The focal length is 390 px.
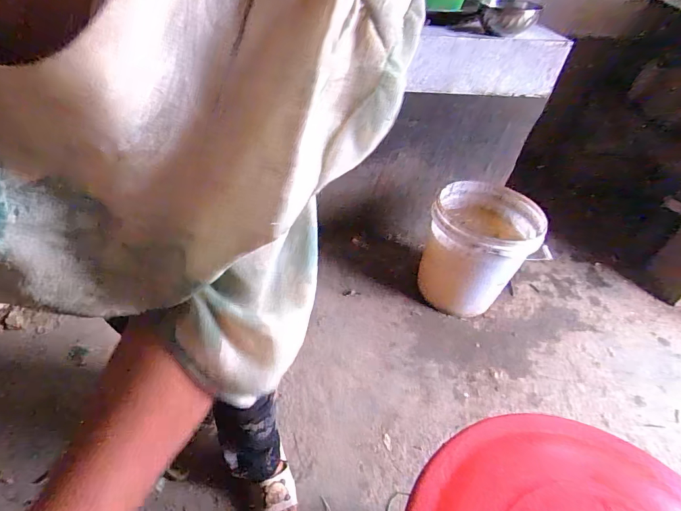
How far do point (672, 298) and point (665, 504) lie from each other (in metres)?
1.21

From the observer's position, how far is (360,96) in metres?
0.19

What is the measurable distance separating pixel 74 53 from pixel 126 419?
0.19 meters

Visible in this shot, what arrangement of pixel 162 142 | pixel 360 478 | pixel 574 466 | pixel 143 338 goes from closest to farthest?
pixel 162 142 → pixel 143 338 → pixel 574 466 → pixel 360 478

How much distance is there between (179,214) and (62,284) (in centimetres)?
7.6

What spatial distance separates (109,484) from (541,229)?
1.23 m

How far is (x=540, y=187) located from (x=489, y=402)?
67.1cm

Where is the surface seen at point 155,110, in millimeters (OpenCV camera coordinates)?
(-72, -56, 143)

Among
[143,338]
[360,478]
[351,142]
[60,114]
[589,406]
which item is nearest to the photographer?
[60,114]

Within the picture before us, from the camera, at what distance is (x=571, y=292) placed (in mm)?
1568

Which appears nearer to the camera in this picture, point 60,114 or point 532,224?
point 60,114

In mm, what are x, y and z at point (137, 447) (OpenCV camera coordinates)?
(-117, 111, 214)

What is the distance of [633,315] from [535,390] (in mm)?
643

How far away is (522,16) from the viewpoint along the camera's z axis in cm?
114.8

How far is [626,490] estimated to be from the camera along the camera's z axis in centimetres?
52.7

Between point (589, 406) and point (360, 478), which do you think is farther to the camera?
point (589, 406)

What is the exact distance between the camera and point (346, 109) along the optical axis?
19.1cm

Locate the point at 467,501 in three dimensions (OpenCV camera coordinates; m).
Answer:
(0.147, 0.289, 0.476)

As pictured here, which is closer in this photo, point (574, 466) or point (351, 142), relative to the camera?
point (351, 142)

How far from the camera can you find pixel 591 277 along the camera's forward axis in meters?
1.73

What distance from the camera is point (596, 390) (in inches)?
47.36

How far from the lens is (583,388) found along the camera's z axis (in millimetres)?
1211

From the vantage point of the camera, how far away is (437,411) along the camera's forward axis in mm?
1102
